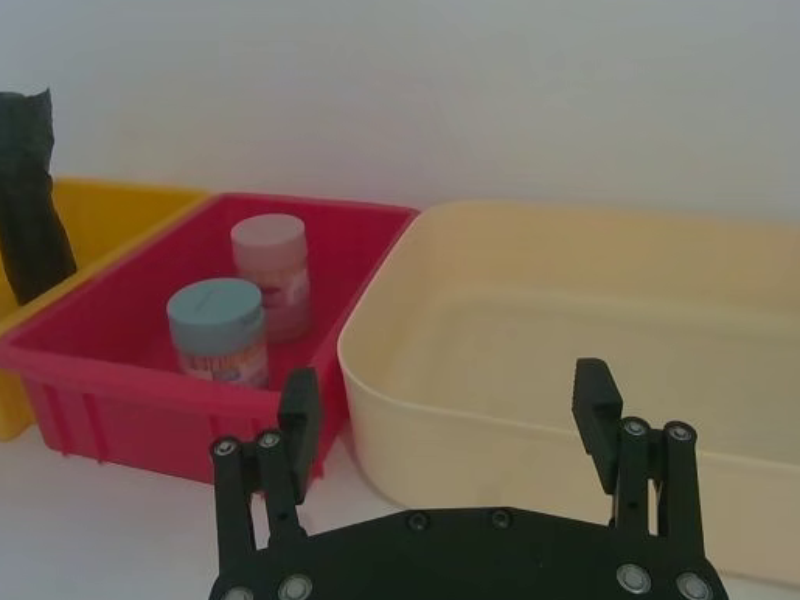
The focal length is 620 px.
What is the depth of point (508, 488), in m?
0.266
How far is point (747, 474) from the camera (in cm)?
23.2
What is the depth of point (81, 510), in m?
0.307
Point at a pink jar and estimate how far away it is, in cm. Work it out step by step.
Position in the image: (267, 243)
Edges: (265, 214), (283, 340)
Apparent size = √((283 − 265)² + (340 − 214)²) = 127 px
Actual size ≈ 8.9 cm
Depth = focal length × actual size ÷ apparent size = 620 × 8.9 ÷ 127 = 43.4 cm
